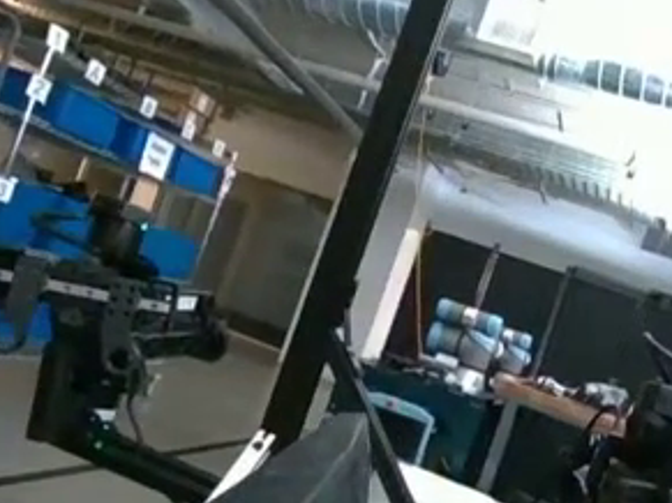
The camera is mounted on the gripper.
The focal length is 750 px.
**Which one is more distant from the lens: point 296,77 or point 495,19?**
Point 296,77

**Can you tell if point 398,296 is more than 2.6 m away from the camera?**
Yep

**Straight-line distance, point 534,123 to point 296,77?**
1.50 m

**Less than 6 m between the lens and point 88,91?**
Yep

**what is distance of point 49,185 to the camera**
4.25 m

**Depth reading at point 529,88?**
4.43 m

**So how far away from us is point 534,123 in this picture?**
4.73 m

